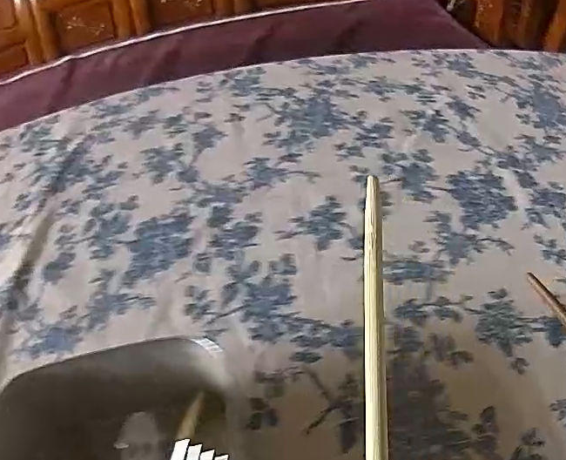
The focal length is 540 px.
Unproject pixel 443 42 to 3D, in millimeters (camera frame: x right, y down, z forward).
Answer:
(266, -352, 899)

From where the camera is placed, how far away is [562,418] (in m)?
0.233

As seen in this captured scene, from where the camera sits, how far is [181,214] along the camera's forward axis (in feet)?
1.285

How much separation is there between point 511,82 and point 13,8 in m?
1.084

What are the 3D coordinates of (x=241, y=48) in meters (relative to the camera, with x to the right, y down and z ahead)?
(-0.083, -0.334, 0.939)

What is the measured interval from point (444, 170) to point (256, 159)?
0.148m

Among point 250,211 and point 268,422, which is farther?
point 250,211

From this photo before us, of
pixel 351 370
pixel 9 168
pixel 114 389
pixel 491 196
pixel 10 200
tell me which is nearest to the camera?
pixel 114 389

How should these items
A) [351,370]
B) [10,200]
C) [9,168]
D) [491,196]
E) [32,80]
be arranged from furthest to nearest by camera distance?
[32,80] > [9,168] > [10,200] > [491,196] > [351,370]

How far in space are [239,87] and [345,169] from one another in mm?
196

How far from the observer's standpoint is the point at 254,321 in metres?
0.305

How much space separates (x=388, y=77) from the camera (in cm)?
53.8

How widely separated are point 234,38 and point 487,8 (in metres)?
0.464

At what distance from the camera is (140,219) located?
394 millimetres

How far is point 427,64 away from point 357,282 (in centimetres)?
34.6

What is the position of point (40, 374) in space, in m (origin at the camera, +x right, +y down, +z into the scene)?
(-0.118, 0.060, 0.232)

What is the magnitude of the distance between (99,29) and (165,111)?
0.755m

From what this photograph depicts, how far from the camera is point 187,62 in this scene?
92.4 cm

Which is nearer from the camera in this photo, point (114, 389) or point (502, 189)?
point (114, 389)

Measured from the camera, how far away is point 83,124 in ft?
1.781

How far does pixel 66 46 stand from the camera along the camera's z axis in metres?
1.136

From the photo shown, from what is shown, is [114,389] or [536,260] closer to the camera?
[114,389]

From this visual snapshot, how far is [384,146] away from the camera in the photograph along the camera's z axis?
1.423 ft
